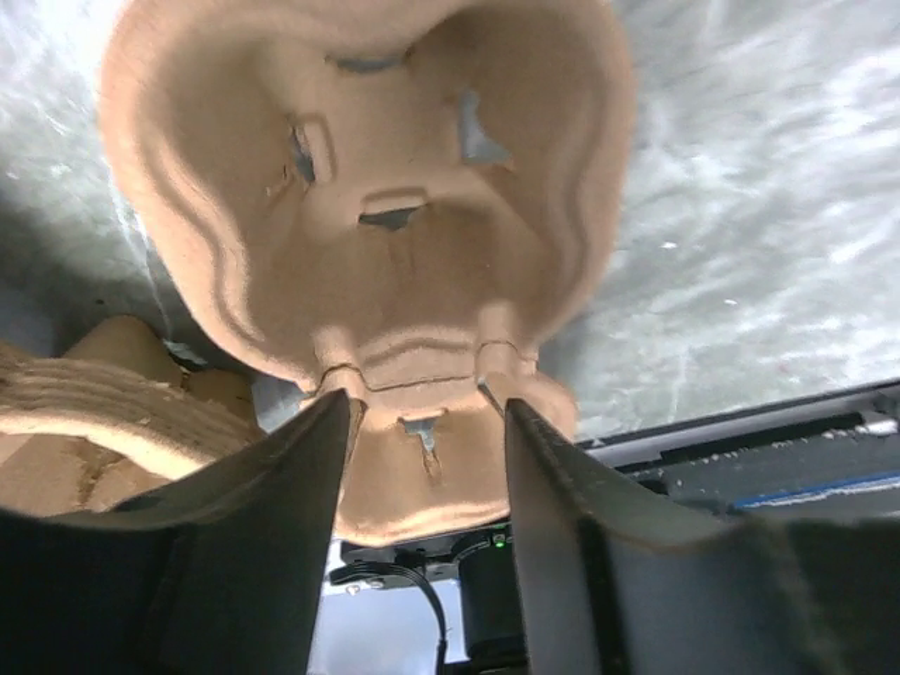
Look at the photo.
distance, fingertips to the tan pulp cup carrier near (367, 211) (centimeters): 6
